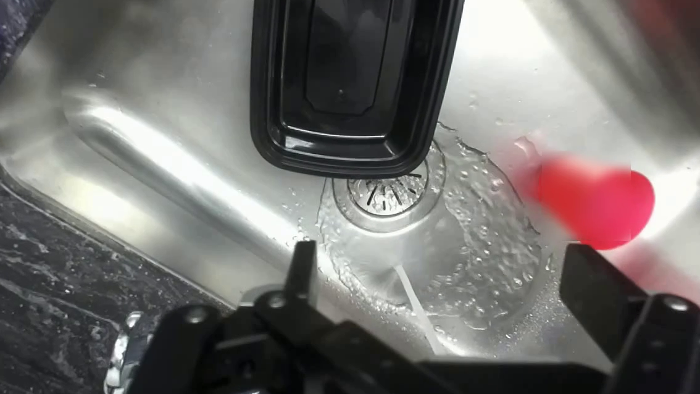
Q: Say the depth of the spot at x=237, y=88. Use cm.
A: about 38.6 cm
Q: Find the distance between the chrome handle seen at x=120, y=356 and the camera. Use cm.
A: about 29.5 cm
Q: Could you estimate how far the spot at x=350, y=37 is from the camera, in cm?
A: about 38.4 cm
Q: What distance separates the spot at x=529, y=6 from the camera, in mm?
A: about 395 mm
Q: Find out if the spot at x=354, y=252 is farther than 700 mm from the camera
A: nope
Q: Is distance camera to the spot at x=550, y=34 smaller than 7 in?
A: nope
